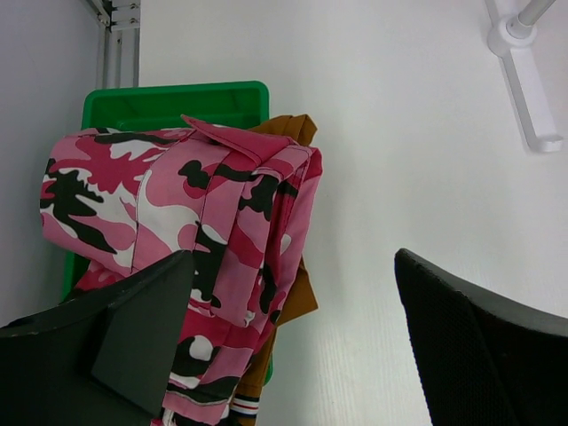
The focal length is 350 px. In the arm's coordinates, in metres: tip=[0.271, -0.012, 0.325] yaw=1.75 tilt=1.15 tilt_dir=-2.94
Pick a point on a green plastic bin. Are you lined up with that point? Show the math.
Green plastic bin: pixel (237, 104)
Spot straight below the gripper: (302, 289)
Gap right in the image ≈ -0.089 m
Gap up in the image ≈ 0.255 m
Image right, in the arm's axes = (cos(yaw), sin(yaw)) = (cos(1.75), sin(1.75)) = (-0.178, 0.984)
Image up, in the arm's axes = (-sin(yaw), cos(yaw)) = (-0.984, -0.178)
Move = gap right × image right + gap up × image up = -0.089 × (-0.178, 0.984) + 0.255 × (-0.984, -0.178) = (-0.235, -0.133) m
New position = tip + move = (0.271, -0.012) + (-0.235, -0.133) = (0.036, -0.145) m
Length of the move = √((-0.235)² + (-0.133)²) = 0.270 m
Lined up (within 0.02 m)? 0.270 ≥ 0.02, so no
